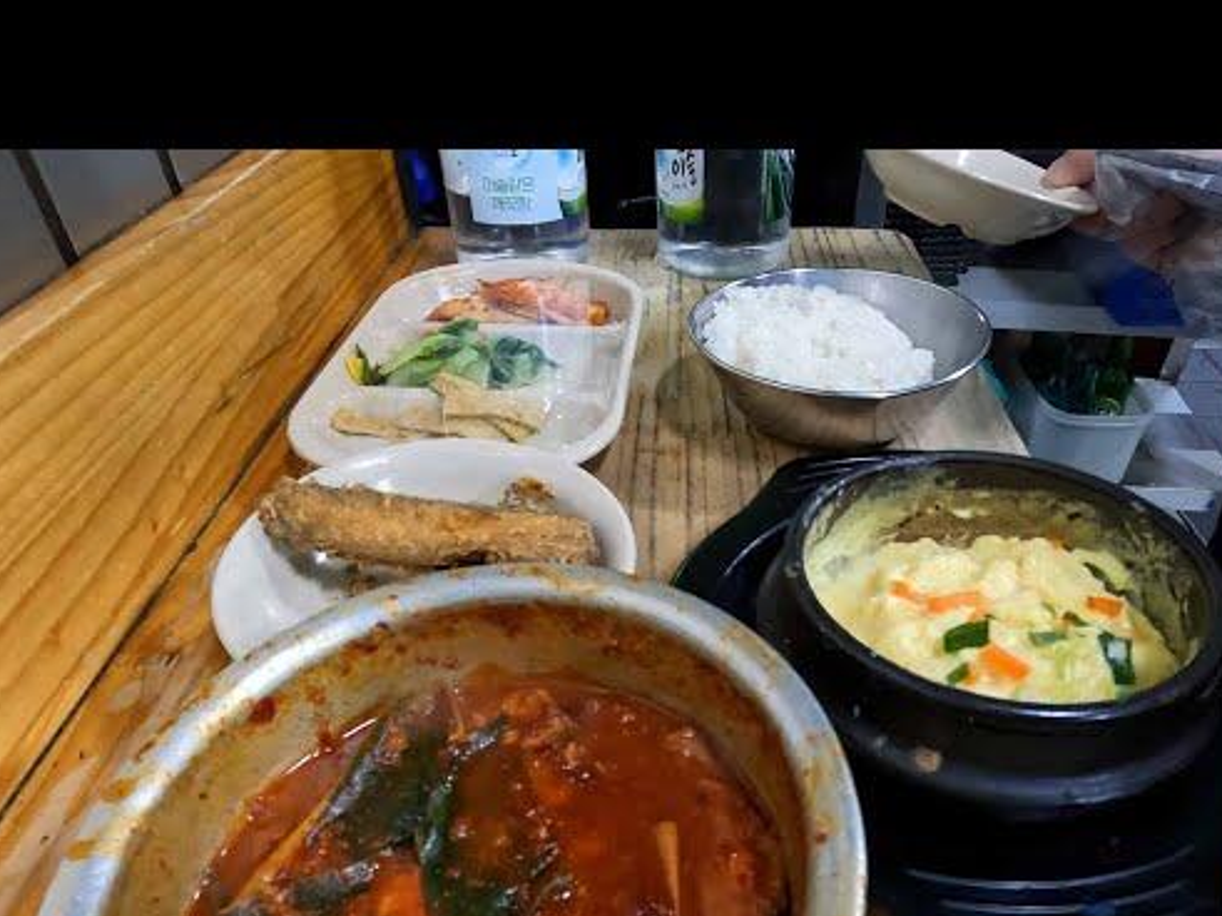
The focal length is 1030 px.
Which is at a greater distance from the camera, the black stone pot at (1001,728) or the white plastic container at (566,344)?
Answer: white plastic container
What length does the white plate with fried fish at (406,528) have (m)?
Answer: 0.152
